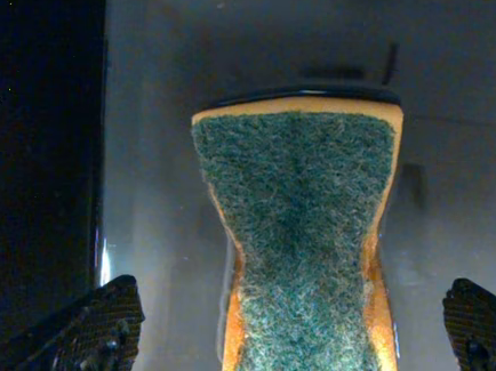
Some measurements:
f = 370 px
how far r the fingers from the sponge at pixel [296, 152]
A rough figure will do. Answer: Approximately 4 cm.
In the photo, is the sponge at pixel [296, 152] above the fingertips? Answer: Yes.
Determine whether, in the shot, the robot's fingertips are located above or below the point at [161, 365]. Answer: Above.
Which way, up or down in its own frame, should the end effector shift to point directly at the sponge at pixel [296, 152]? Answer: Up.
